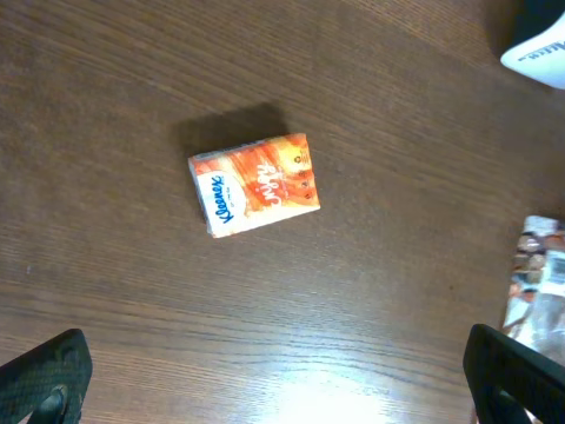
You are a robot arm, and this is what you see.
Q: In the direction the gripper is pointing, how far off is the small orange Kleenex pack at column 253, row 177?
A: 15.5 cm
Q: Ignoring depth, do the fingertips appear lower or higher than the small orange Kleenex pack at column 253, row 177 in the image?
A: Lower
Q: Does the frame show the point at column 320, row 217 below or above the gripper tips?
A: Above
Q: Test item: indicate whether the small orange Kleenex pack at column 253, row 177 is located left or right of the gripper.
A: Left
